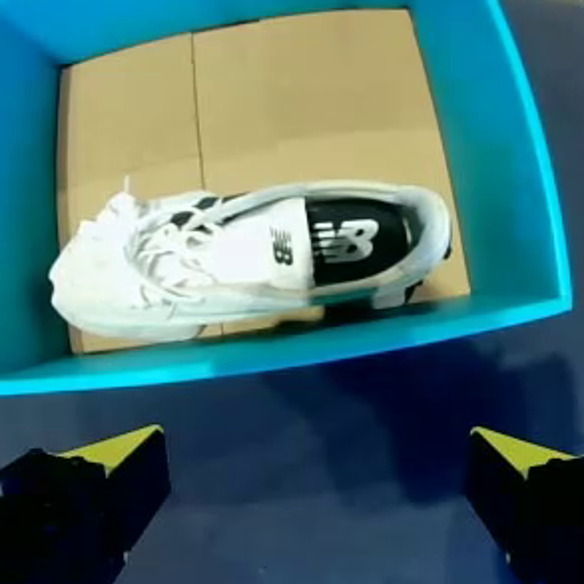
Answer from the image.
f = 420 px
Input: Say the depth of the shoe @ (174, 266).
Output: 0.246 meters or so.
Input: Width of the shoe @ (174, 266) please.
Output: Something like 0.073 meters.
